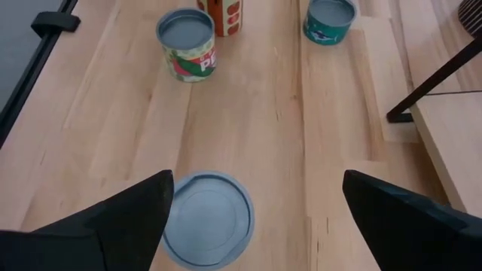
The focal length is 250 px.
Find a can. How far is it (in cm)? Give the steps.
Pixel: (184, 29)
Edges: (163, 47), (214, 43)
Size in pixels = sqrt((214 - 163)^2 + (47 - 43)^2) = 51 px
True size ≈ 5.6 cm
Depth = focal length * true size / size in pixels = 250 * 5.6 / 51 = 27.5 cm
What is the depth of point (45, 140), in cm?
27.1
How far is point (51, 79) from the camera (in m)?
0.305
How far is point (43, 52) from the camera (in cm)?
32.3
